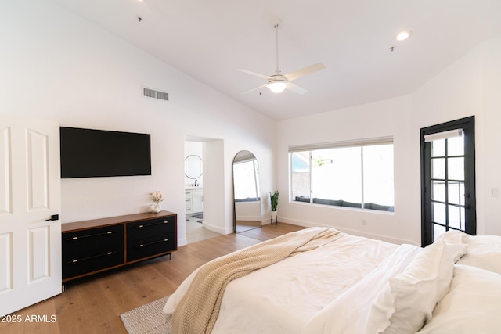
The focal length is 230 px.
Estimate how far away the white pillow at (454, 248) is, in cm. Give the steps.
Endpoints: (445, 231), (466, 254)
Actual span ≈ 24.8 cm
Span in pixels = √((466 − 445)² + (254 − 231)²) = 31 px
Distance from the camera = focal length × actual span / span in pixels = 230 × 24.8 / 31 = 184.0 cm
